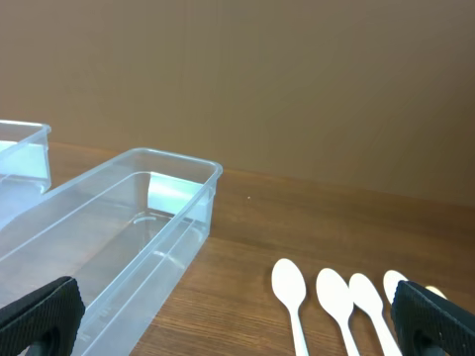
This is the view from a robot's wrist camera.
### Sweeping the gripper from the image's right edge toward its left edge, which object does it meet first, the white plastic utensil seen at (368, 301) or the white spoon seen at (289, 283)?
the white plastic utensil

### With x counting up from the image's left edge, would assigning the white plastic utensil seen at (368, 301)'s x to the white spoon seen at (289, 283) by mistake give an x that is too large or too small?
too large

